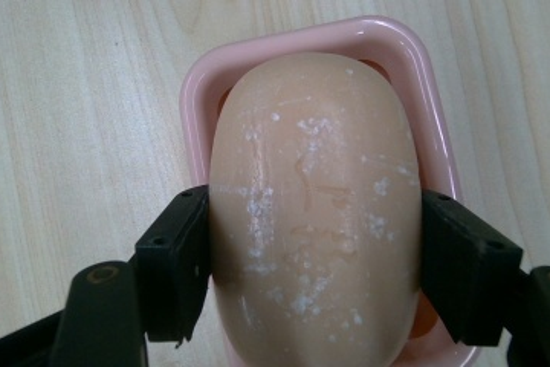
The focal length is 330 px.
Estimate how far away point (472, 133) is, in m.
0.140
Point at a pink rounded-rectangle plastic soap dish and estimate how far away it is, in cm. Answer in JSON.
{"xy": [373, 40], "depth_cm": 10.9}
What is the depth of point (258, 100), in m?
0.077
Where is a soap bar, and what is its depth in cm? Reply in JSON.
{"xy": [315, 217], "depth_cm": 6.9}
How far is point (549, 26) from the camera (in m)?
0.141
